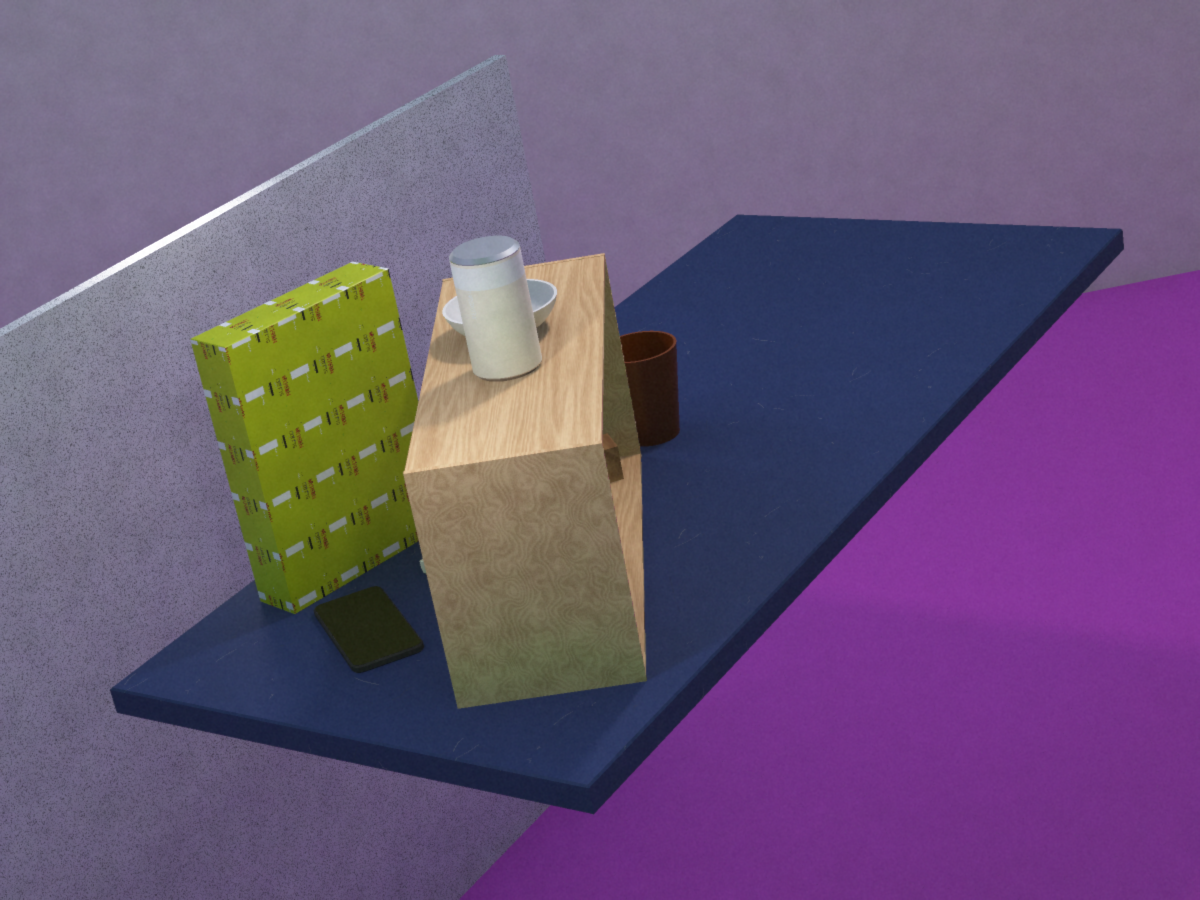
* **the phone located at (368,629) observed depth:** 2.16 meters.
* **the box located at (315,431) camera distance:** 2.21 meters.
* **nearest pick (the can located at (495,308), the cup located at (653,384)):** The can.
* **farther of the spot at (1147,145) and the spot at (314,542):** The spot at (1147,145).
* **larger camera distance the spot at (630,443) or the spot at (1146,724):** The spot at (1146,724).
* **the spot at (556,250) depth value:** 4.79 meters.
